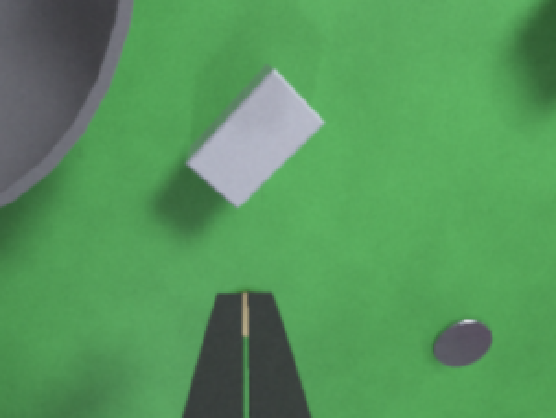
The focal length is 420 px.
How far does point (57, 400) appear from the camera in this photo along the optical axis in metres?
0.177

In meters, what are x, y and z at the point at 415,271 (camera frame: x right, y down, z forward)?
(0.055, 0.026, 0.174)

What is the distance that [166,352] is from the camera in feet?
0.573

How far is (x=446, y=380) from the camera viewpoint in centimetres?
20.0

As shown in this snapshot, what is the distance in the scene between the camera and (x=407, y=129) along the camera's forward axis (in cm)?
15.1

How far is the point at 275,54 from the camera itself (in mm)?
135

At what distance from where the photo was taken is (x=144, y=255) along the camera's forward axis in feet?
0.511

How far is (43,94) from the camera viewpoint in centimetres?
11.3

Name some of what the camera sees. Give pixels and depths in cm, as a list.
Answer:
- coin (463,343): 19.0 cm
- block (253,137): 12.2 cm

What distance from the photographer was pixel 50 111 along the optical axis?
0.109 metres
